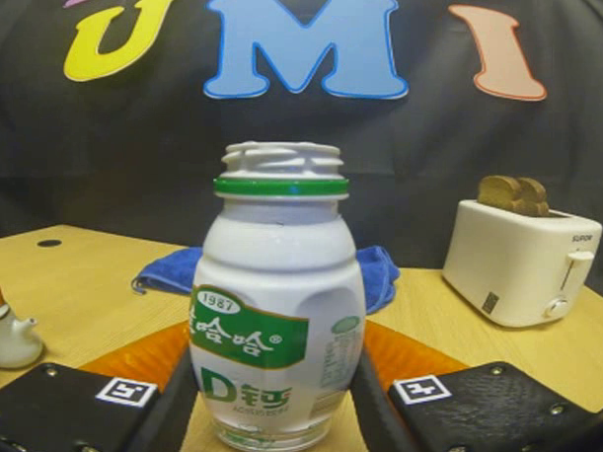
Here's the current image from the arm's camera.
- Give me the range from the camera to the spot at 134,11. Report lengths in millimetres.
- The depth of the spot at 134,11 is 400 mm.
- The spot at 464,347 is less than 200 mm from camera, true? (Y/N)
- N
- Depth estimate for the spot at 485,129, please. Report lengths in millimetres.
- The scene depth at the spot at 485,129 is 440 mm.
